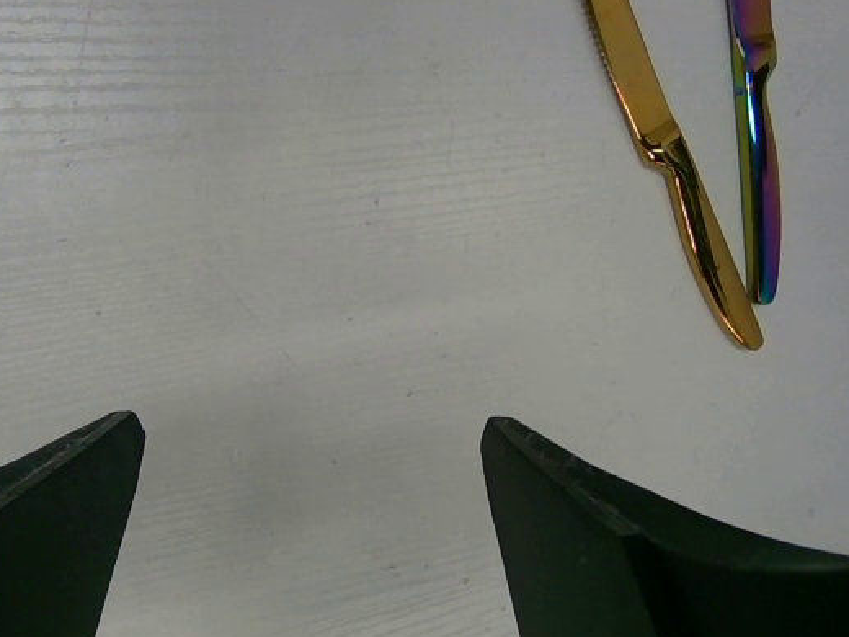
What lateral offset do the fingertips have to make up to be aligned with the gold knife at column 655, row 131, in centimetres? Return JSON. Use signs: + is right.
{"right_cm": 13.4}

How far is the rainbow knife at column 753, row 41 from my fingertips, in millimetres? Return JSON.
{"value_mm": 257}

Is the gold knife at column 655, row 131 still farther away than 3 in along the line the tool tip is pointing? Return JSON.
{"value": true}

